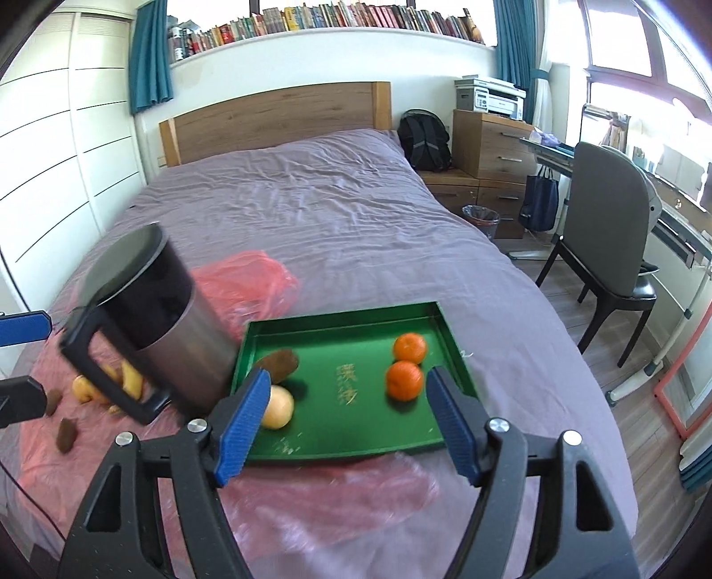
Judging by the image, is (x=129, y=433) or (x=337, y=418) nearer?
(x=129, y=433)

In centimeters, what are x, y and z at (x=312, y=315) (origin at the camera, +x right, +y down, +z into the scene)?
(-5.3, 2.5, 40.8)

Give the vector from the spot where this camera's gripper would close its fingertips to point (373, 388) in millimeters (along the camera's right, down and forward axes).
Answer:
(31, 78, 208)

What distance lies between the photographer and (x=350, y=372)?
1.178ft

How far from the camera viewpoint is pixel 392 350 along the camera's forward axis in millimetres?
357

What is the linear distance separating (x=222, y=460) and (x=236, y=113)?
1.88m

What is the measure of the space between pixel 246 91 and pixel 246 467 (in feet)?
6.23

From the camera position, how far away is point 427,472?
235mm

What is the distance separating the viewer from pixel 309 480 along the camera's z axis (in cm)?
23.7

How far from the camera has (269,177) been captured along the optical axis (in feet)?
3.61

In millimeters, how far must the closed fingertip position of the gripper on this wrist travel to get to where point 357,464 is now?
178

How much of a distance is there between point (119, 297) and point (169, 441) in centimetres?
19.6

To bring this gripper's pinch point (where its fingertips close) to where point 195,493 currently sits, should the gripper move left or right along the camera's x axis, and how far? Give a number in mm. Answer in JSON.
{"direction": "left", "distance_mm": 38}

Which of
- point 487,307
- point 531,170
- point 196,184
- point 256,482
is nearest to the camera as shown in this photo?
point 256,482

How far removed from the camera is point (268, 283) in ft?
1.50

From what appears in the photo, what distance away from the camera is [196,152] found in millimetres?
1441

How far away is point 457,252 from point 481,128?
1.19 metres

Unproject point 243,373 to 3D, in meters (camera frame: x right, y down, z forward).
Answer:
(-0.144, 0.102, 0.350)

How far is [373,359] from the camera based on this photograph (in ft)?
1.22

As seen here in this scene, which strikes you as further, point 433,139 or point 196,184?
point 433,139

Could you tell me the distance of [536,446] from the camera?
6.3cm

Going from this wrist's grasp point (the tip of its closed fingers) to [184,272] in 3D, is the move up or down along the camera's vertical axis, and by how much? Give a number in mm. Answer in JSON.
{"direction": "up", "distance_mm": 65}

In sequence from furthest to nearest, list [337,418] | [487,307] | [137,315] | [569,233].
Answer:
[569,233], [487,307], [337,418], [137,315]

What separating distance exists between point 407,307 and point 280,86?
66.08 inches

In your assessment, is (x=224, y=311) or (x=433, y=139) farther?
(x=433, y=139)

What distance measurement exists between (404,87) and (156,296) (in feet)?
6.03

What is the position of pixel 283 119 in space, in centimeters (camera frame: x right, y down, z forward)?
(-39.9, -110.7, 140.0)
